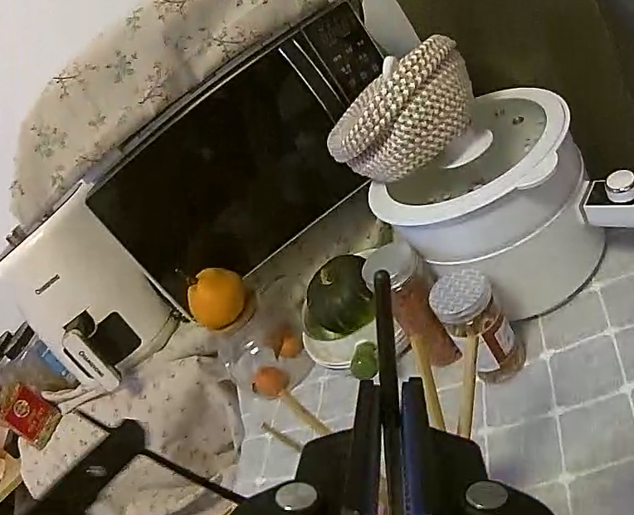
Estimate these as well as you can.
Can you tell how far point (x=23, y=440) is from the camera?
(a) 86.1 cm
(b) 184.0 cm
(a) 86.1 cm
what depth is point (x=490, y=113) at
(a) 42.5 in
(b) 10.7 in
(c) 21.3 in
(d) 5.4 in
(c) 21.3 in
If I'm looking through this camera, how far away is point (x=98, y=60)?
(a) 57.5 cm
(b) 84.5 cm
(a) 57.5 cm
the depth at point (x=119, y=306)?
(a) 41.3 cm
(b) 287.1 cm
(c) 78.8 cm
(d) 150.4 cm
(c) 78.8 cm
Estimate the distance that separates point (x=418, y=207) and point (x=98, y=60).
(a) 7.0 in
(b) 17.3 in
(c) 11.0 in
(b) 17.3 in
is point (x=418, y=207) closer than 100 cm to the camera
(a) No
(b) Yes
(b) Yes
